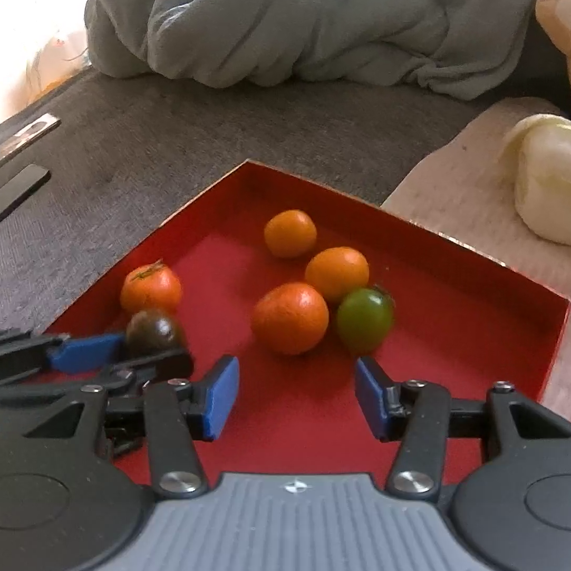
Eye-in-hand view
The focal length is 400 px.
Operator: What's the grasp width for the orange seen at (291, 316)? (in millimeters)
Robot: 38 mm or so.
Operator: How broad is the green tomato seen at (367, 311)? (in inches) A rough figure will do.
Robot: Around 1 in, I'd say.
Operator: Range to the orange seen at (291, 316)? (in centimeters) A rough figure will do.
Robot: I'd estimate 19 cm.
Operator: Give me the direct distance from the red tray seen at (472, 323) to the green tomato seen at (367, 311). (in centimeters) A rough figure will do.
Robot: It's about 7 cm.
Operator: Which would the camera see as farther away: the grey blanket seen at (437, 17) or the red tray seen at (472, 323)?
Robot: the grey blanket
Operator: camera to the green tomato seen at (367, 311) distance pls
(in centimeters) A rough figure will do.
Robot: Maybe 20 cm.
